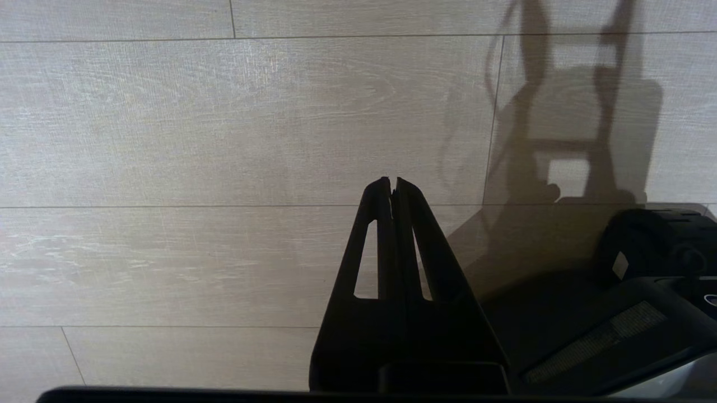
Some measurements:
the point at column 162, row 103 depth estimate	42.0 cm.
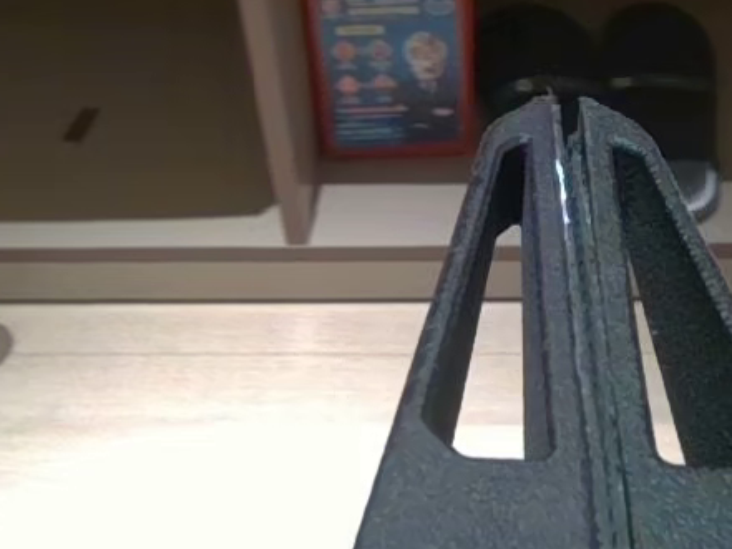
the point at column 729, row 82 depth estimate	100.5 cm.
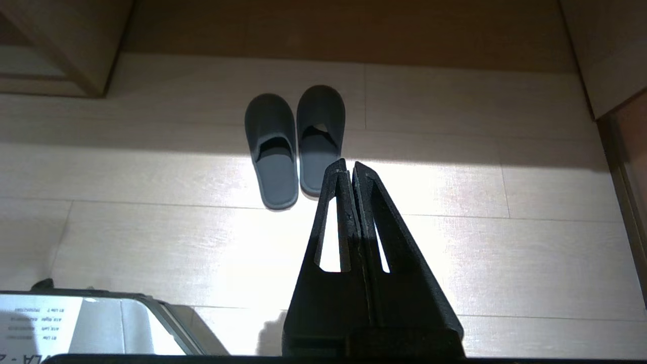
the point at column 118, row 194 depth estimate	68.1 cm.
